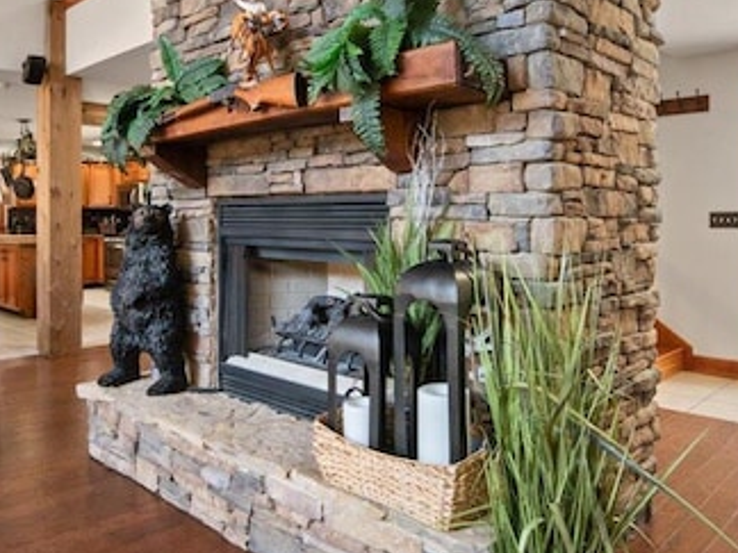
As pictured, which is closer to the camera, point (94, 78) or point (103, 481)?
point (103, 481)

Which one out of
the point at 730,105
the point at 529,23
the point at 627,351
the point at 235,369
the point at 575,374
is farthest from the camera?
the point at 730,105

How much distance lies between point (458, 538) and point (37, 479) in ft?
6.40

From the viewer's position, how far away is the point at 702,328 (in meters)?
4.96

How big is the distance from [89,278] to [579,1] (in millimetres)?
8470

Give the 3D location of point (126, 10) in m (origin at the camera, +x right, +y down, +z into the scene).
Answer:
(-1.62, -1.78, 4.31)

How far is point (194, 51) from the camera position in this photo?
122 inches

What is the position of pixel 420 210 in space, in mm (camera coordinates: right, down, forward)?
(156, -215, 2163)

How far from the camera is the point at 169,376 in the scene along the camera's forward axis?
9.89 ft

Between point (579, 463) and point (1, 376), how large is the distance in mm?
4288

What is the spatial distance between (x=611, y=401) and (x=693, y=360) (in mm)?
3260

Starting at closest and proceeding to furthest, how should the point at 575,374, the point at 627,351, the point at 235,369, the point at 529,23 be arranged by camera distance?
1. the point at 575,374
2. the point at 529,23
3. the point at 627,351
4. the point at 235,369

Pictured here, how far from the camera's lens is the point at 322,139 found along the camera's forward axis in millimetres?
2612

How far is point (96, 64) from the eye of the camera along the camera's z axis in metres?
4.71

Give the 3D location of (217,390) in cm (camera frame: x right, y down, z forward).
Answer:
(-67, 49, 302)

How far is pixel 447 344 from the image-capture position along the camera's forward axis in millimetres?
1875

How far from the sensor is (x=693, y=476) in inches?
120

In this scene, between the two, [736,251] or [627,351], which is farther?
[736,251]

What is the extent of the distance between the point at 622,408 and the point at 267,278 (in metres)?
1.58

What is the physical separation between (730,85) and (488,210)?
11.3 ft

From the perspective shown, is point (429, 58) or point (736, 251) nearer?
point (429, 58)

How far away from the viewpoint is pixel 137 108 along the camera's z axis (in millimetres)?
2867

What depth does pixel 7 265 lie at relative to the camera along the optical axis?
749 cm
